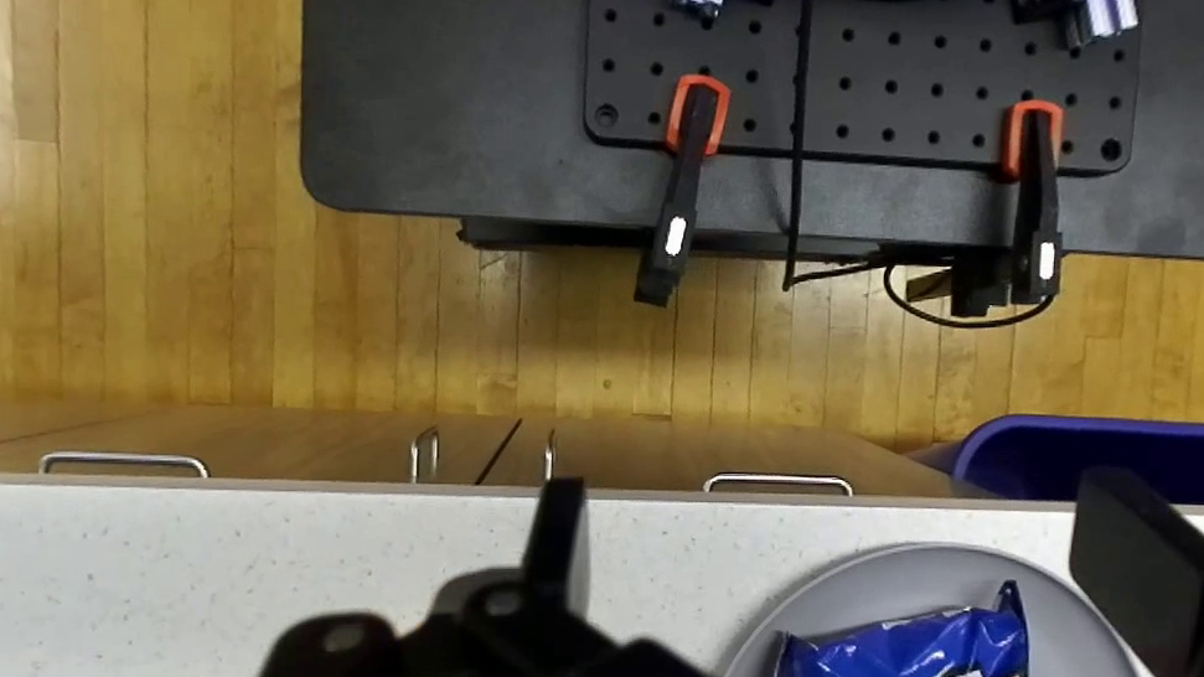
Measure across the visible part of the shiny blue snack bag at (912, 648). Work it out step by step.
Physical span: about 13.3 cm
Edges: (779, 659), (1027, 639)
Apparent span = sqrt((1027 - 779)^2 + (659 - 639)^2) = 249 px
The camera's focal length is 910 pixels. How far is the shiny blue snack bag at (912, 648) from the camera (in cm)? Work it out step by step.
Depth = focal length * physical span / apparent span = 910 * 13.3 / 249 = 48.6 cm
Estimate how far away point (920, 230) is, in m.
0.509
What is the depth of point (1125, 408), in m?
1.451
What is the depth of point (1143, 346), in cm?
144.3
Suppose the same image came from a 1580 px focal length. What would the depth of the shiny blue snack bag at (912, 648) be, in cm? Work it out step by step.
Depth = focal length * physical span / apparent span = 1580 * 13.3 / 249 = 84.4 cm
